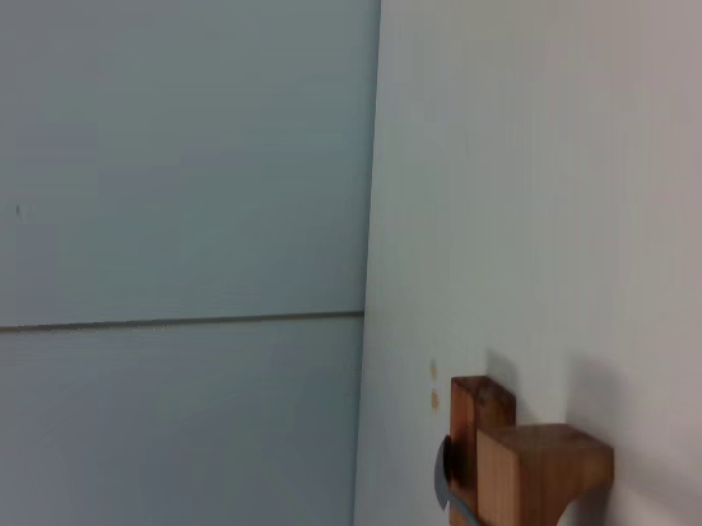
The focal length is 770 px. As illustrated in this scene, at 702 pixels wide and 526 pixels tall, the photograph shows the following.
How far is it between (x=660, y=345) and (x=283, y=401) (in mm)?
364

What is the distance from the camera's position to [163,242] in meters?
0.485

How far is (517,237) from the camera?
0.938 feet

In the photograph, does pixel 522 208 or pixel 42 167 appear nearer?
pixel 522 208

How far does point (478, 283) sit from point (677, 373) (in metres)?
0.133

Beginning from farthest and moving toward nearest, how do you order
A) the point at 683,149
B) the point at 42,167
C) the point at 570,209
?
the point at 42,167
the point at 570,209
the point at 683,149

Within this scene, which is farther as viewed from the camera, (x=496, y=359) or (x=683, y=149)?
(x=496, y=359)

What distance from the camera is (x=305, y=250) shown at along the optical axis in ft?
1.675

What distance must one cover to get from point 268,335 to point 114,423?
115 mm

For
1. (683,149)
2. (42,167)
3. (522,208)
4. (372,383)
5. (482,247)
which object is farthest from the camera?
(372,383)

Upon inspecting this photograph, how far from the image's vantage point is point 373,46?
19.23 inches

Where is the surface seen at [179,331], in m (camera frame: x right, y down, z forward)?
(-0.112, 0.045, 0.504)

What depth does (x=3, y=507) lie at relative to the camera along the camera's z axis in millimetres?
506

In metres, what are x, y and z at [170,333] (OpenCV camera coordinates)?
(-0.118, 0.046, 0.503)

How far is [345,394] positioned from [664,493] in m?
0.355

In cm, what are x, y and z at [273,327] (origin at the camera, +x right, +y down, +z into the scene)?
(-5.2, 4.4, 51.9)

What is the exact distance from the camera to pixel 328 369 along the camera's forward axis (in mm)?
539

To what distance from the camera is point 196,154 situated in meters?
0.477

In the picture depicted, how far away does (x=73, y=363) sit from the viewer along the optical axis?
492 mm

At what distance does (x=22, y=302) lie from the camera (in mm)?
474

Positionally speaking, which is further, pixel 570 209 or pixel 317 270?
pixel 317 270

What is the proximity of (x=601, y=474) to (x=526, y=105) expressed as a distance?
12.9 centimetres

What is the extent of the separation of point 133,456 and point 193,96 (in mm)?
242
